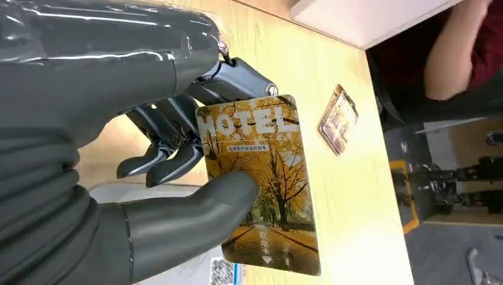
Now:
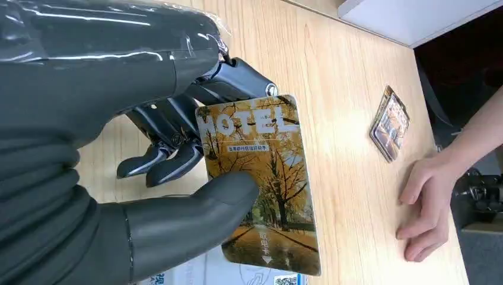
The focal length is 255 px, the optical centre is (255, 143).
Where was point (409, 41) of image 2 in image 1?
[360, 42]
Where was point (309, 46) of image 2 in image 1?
[260, 45]
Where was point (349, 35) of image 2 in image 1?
[302, 36]
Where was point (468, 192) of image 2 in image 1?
[429, 186]
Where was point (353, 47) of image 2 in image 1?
[305, 48]
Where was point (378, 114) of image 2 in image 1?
[327, 111]
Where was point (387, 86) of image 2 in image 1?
[337, 85]
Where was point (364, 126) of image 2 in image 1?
[315, 122]
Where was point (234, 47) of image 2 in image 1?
hidden
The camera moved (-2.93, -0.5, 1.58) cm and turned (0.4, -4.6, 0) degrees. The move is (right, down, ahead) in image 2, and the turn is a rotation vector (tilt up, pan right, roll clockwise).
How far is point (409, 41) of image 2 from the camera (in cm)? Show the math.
Match in image 1: (360, 42)
Lens distortion: small
Without the rotation = (360, 42) rotated by (-0.4, 4.6, 0) degrees = (384, 40)
Parallax in x = 384 - 409 = -25 px
Pixels from centre = 384 - 255 = 129 px
Depth = (focal length · move right - pixels from centre · move ahead) / parallax = (255 · (-2.93) - 129 · 1.58) / (-25) = (-747.15 - 203.82) / (-25) = -950.97 / (-25) = 38.0 cm
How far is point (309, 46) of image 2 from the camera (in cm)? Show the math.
Match in image 1: (260, 45)
Lens distortion: small
Without the rotation = (260, 45) rotated by (-0.4, 4.6, 0) degrees = (281, 47)
Parallax in x = 281 - 309 = -28 px
Pixels from centre = 281 - 255 = 26 px
Depth = (focal length · move right - pixels from centre · move ahead) / parallax = (255 · (-2.93) - 26 · 1.58) / (-28) = (-747.15 - 41.08) / (-28) = -788.23 / (-28) = 28.2 cm
